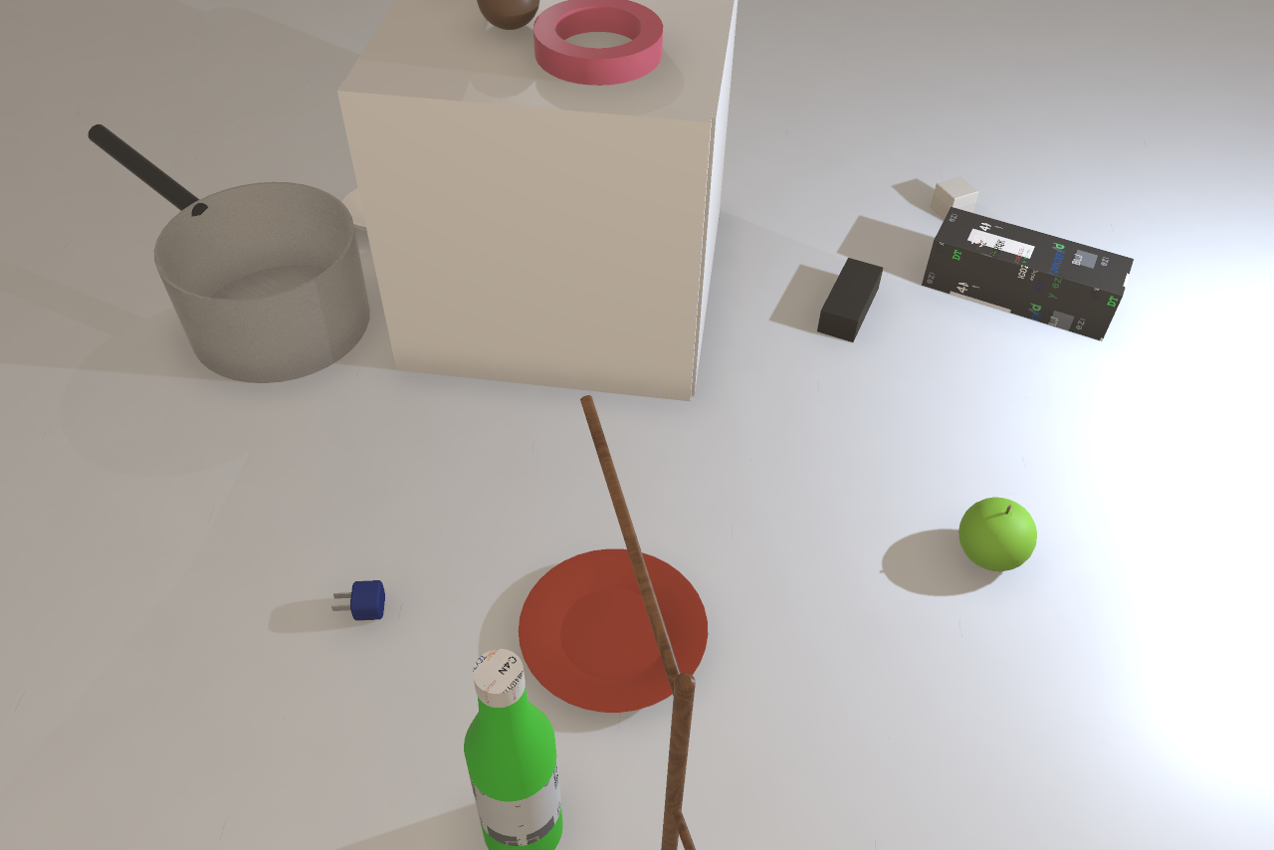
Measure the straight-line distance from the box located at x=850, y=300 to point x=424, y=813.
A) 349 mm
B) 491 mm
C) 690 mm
C) 690 mm
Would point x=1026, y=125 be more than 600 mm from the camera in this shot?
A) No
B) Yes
B) Yes
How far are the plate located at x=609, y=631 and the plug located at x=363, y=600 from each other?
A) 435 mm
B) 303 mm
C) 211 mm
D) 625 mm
C) 211 mm
